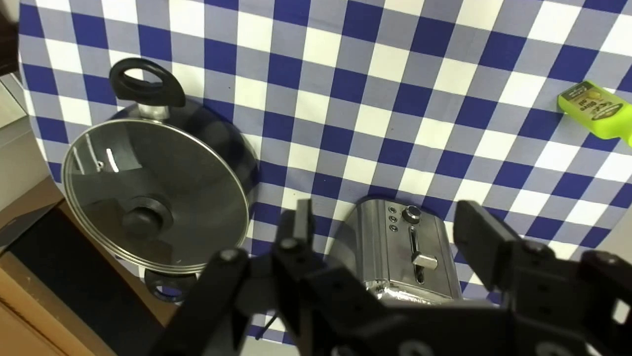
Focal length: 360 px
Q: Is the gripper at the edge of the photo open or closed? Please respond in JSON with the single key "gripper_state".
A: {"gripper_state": "open"}
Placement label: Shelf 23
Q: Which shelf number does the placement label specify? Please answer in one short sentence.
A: The label specifies shelf 23.
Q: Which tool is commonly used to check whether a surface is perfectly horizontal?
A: A spirit level
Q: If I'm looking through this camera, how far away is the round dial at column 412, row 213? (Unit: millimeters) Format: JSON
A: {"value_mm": 528}
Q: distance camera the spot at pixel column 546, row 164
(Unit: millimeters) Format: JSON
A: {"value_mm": 522}
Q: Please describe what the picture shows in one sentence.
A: A black pot with a glass lid, a metallic toaster and a bright yellow-green bottle rest on a blue-and-white checkered cloth, with dark gripper fingers visible at the bottom of the view.
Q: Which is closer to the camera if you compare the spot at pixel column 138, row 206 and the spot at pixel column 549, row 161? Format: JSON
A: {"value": "spot at pixel column 138, row 206"}
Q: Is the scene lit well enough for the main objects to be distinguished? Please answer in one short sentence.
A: Yes, the scene is lit well enough for the main objects to be distinguished.
